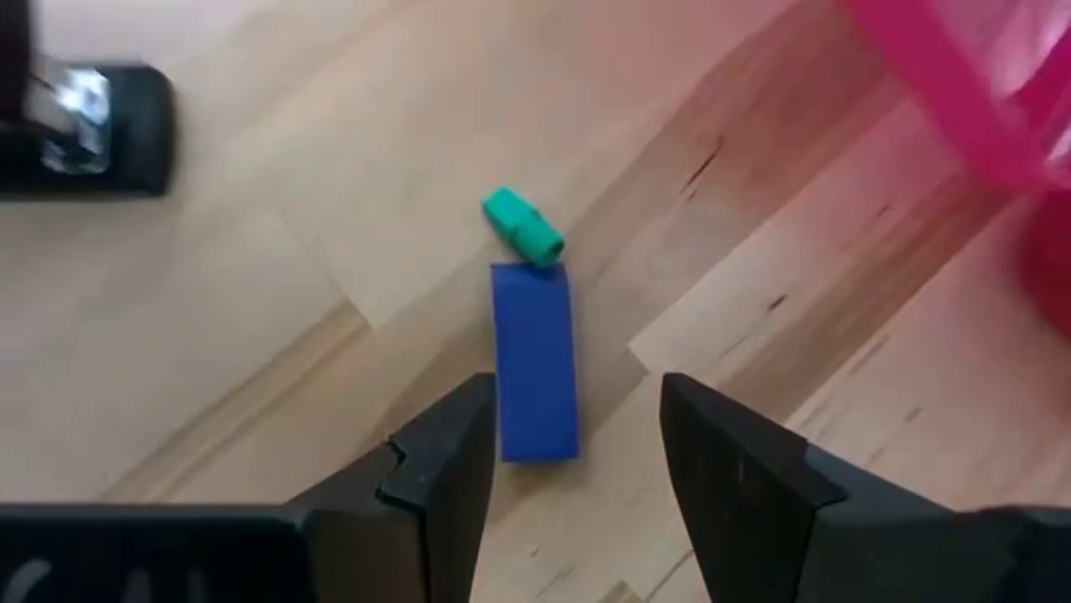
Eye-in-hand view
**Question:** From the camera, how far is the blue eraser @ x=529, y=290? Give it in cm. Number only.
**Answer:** 14.2

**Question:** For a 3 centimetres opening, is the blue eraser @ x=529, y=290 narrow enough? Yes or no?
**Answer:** yes

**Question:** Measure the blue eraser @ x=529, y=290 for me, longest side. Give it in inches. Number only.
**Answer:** 2.0

